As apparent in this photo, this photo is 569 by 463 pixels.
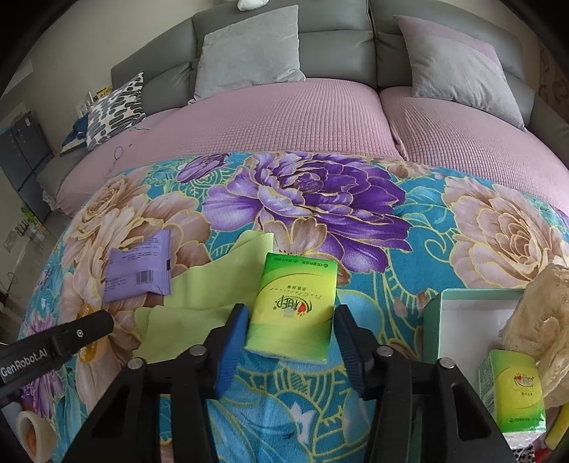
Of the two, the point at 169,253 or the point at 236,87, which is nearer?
the point at 169,253

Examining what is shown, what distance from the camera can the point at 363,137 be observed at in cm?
29.2

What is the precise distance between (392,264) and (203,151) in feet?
1.071

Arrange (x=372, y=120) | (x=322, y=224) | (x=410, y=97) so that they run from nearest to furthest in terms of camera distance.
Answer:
(x=322, y=224) → (x=372, y=120) → (x=410, y=97)

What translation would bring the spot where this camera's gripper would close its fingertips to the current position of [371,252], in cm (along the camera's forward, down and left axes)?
(2.8, -3.6, -6.2)

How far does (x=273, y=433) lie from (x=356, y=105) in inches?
20.15

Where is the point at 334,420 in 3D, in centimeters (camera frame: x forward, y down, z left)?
(9.7, 9.8, -2.7)

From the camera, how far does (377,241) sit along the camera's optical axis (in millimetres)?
161

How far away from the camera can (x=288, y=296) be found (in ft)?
0.389

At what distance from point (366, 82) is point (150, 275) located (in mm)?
822

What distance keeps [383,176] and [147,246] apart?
240 mm

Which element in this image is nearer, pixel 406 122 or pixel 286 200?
pixel 286 200

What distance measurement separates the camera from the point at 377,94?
0.561m

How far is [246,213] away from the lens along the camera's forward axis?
201 mm

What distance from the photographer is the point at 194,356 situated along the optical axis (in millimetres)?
73

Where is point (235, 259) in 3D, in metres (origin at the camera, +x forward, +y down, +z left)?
(0.167, 0.006, 0.041)

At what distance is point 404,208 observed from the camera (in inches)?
6.90

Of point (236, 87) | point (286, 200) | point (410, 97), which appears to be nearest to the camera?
point (286, 200)

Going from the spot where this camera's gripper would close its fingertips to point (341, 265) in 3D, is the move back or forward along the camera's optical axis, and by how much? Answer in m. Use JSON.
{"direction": "forward", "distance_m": 0.026}

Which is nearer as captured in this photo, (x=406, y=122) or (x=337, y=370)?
(x=337, y=370)

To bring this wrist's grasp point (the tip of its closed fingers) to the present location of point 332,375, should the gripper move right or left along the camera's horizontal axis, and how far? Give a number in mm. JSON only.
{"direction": "right", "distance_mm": 25}

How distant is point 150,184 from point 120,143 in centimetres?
60.8

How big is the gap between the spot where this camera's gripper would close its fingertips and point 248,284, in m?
0.039

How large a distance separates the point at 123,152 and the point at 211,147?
445mm

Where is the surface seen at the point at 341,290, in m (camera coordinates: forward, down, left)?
(0.145, 0.027, -0.036)

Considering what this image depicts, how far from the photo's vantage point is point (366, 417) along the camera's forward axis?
0.094 meters

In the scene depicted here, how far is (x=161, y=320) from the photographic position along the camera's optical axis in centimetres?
13.4
